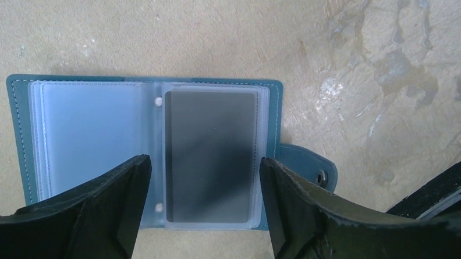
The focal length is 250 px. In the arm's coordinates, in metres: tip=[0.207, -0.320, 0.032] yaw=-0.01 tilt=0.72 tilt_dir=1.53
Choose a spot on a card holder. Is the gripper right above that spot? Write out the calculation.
Card holder: at (191, 123)
Spot straight below the gripper: (205, 157)
Gap right in the picture ≈ -0.008 m
Gap up in the picture ≈ 0.022 m
Picture right, in the arm's axes = (cos(yaw), sin(yaw)) = (cos(-0.01), sin(-0.01)) = (1.000, -0.010)
Picture up, in the arm's axes = (-sin(yaw), cos(yaw)) = (0.010, 1.000)
Move = gap right × picture right + gap up × picture up = -0.008 × (1.000, -0.010) + 0.022 × (0.010, 1.000) = (-0.008, 0.022) m
Target = tip + move = (0.207, -0.320) + (-0.008, 0.022) = (0.199, -0.298) m
Distance to move = √((-0.008)² + 0.022²) = 0.023 m
Lined up (within 0.02 m)? 0.023 ≥ 0.02, so no
